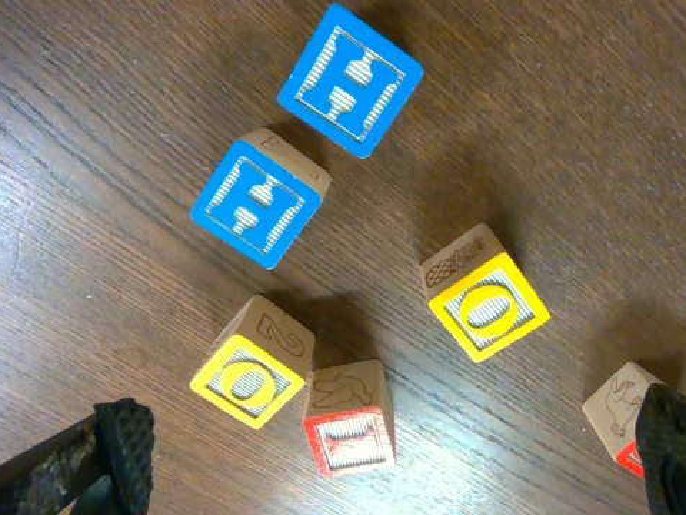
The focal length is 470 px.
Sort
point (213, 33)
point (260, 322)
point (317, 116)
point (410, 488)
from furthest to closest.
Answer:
1. point (410, 488)
2. point (260, 322)
3. point (213, 33)
4. point (317, 116)

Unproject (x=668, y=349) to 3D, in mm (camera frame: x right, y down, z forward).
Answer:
(136, 39, 182)

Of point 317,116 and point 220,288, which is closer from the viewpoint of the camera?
point 317,116

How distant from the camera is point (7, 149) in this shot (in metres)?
0.17

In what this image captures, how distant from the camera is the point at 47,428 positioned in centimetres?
22.0

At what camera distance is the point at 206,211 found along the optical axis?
5.59 inches

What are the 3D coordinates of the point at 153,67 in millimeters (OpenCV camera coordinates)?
(-62, -62, 157)

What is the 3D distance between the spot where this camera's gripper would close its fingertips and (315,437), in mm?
86

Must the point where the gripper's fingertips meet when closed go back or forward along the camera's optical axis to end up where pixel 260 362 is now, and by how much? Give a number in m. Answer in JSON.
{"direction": "forward", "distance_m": 0.066}

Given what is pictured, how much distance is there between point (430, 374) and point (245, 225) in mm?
103

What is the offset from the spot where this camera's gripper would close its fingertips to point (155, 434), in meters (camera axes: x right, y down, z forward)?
(-0.044, 0.001, -0.001)

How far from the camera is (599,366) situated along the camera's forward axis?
0.613ft

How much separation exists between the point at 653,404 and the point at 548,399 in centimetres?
12.5

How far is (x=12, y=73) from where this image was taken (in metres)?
0.16

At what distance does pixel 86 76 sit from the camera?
16.0cm

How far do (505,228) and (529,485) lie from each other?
0.13m

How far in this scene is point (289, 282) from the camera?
0.18 meters

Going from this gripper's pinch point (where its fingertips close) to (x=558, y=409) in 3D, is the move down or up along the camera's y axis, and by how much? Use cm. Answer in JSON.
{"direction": "down", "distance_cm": 3.3}

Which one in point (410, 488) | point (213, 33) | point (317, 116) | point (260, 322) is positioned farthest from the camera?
point (410, 488)

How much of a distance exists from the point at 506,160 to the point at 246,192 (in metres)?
0.09

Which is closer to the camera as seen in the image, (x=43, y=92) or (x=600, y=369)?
(x=43, y=92)

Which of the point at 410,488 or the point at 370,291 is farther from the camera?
the point at 410,488

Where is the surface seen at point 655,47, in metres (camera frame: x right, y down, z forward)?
(0.101, -0.068, 0.141)

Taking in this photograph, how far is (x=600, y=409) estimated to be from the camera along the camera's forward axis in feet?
0.60

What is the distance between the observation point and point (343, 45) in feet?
0.40

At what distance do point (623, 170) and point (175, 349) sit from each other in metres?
0.19

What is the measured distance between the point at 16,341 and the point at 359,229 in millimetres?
151
